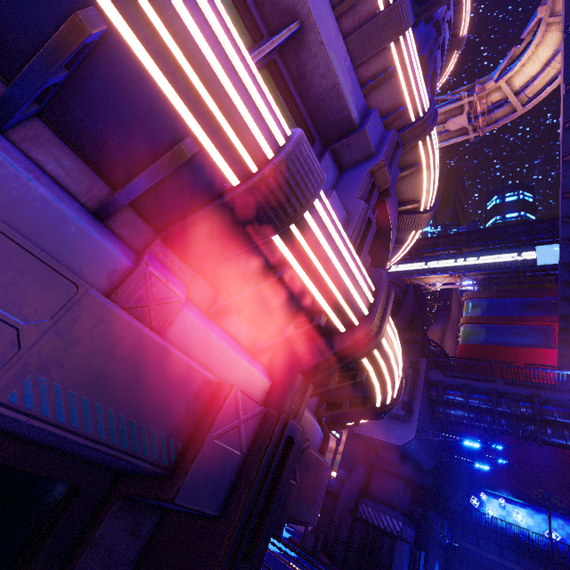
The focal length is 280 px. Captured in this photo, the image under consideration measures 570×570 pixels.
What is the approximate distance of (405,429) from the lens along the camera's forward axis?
18219 mm

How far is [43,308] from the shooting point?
4.57 ft

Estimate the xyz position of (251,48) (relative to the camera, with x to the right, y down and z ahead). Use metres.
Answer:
(-0.40, -2.82, 3.39)

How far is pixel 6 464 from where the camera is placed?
1.64 metres

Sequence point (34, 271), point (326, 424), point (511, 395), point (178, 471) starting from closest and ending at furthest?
point (34, 271) → point (178, 471) → point (326, 424) → point (511, 395)

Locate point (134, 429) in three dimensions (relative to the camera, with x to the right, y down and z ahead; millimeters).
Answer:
(-882, 850, 1675)

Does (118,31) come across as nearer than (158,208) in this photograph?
Yes

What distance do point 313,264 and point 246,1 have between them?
343cm

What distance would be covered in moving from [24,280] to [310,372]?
2397 millimetres

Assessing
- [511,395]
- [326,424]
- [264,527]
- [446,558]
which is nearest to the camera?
[264,527]

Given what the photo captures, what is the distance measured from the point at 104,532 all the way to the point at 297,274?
2.23 meters

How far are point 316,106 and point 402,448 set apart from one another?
20.6 m

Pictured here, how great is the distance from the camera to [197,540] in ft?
6.22

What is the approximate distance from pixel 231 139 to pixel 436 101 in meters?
22.9

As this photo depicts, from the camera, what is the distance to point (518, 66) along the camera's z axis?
1477 centimetres

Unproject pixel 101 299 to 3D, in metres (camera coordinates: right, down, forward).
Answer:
(-1.02, 0.08, 1.58)

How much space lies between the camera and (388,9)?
433 centimetres

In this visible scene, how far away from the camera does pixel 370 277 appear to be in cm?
323

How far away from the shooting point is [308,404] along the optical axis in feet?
12.5

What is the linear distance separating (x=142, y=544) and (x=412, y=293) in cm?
3535

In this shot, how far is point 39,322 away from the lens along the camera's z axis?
1378mm

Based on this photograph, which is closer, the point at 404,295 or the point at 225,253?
the point at 225,253

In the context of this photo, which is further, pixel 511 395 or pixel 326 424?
pixel 511 395
